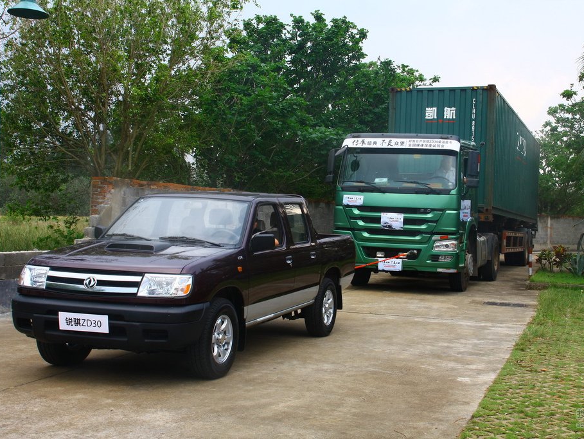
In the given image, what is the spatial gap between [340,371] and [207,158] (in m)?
15.4

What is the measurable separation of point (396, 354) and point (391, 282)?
854 centimetres

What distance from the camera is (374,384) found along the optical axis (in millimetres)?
6470

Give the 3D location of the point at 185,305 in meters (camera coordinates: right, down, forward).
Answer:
(-0.86, 0.70, 6.10)

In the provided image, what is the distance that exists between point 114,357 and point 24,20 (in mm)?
12361

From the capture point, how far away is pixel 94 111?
18816 mm

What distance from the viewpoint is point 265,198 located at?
25.9 ft

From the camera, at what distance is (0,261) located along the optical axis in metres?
10.1

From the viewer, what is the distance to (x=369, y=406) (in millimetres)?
5737

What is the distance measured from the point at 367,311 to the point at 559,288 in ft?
17.4

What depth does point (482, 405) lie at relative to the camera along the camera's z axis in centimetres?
567

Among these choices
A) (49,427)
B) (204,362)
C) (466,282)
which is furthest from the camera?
(466,282)

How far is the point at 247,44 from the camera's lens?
83.7 ft

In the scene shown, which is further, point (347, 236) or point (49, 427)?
point (347, 236)

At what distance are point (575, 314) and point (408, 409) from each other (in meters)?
6.21

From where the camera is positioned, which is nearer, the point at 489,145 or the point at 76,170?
the point at 489,145

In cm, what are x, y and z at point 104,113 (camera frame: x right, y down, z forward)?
(-464, -262, 1853)

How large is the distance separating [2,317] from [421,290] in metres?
8.06

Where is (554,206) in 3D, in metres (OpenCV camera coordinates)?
(15.86, -0.76, 44.75)

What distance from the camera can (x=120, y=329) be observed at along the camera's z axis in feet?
19.8

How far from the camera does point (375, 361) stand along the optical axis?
24.6 feet

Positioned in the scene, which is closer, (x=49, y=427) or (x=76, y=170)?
(x=49, y=427)

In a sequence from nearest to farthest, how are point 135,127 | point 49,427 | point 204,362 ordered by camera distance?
point 49,427, point 204,362, point 135,127
